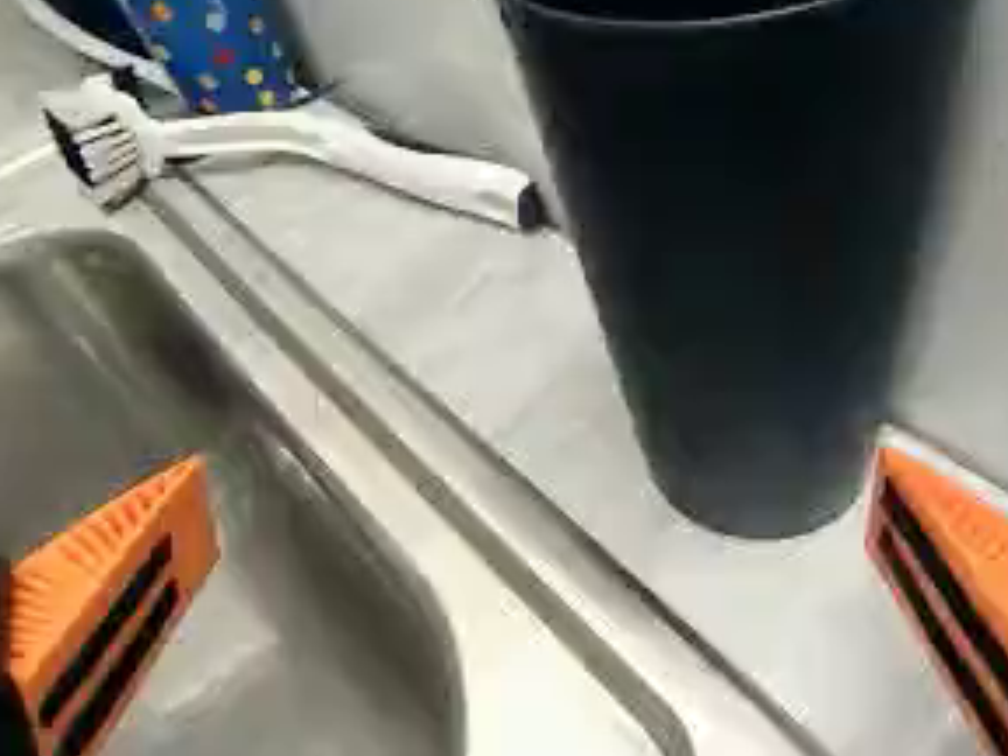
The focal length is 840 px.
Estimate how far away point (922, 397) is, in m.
0.25
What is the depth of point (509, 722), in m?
0.22
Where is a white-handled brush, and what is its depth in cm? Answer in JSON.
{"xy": [106, 138], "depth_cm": 42.4}
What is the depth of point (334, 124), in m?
0.41
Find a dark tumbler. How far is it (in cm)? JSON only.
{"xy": [768, 162], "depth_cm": 13.9}
